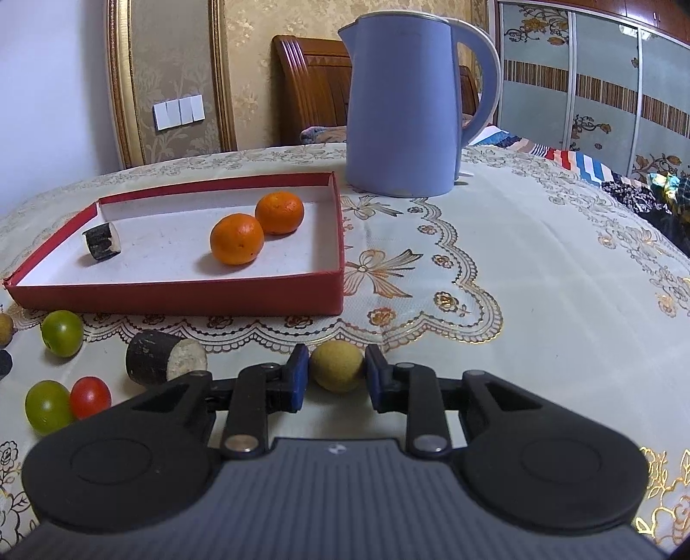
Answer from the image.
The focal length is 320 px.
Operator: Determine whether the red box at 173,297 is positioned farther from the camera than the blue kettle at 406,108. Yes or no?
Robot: No
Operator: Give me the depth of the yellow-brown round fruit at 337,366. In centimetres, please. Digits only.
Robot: 13.0
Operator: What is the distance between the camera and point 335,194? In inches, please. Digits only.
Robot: 11.5
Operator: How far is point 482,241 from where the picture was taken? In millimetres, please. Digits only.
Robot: 281
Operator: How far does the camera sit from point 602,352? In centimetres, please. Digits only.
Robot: 15.7
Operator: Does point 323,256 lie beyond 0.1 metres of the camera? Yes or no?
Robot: Yes
